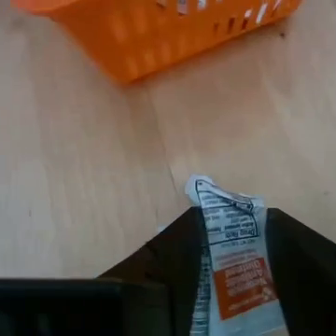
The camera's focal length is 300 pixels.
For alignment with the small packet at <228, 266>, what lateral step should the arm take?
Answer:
left: 0.3 cm
